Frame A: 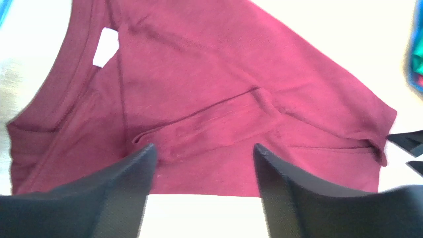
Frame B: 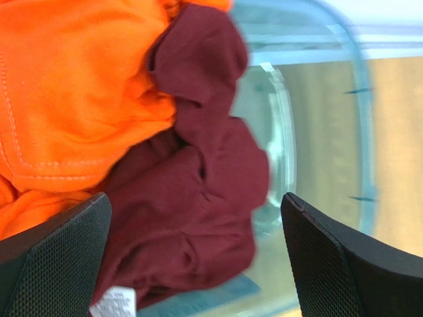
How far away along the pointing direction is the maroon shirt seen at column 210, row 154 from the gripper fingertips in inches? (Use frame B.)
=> 3.3 inches
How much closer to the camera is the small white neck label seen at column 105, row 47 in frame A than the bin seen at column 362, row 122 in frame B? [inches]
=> 4.5 inches
